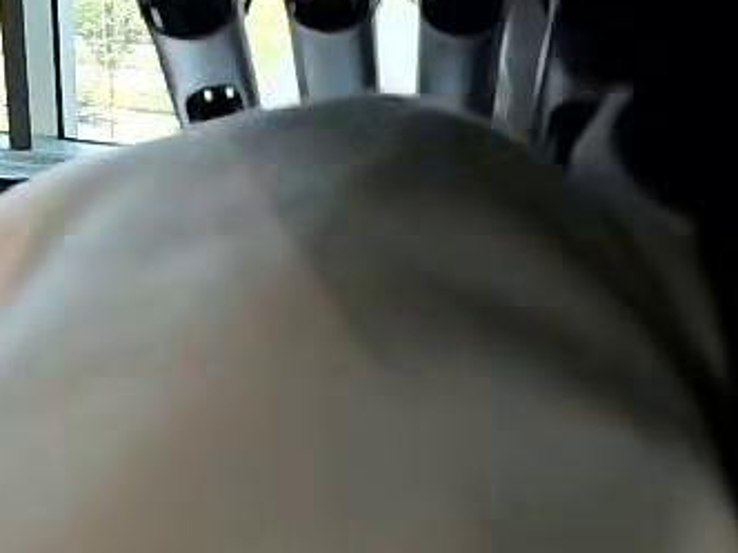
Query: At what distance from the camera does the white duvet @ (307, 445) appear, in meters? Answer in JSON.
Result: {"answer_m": 0.063}
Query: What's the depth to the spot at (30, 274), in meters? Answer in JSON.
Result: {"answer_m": 0.080}
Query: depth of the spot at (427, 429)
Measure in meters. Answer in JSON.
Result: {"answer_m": 0.064}
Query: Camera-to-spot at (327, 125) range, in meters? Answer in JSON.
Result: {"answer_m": 0.085}
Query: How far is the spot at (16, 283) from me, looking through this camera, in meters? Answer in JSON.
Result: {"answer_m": 0.080}
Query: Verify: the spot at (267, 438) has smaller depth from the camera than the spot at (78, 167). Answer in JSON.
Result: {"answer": true}
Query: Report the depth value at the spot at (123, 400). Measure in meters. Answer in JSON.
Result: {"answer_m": 0.065}
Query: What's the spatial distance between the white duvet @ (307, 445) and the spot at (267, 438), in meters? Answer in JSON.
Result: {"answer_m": 0.004}
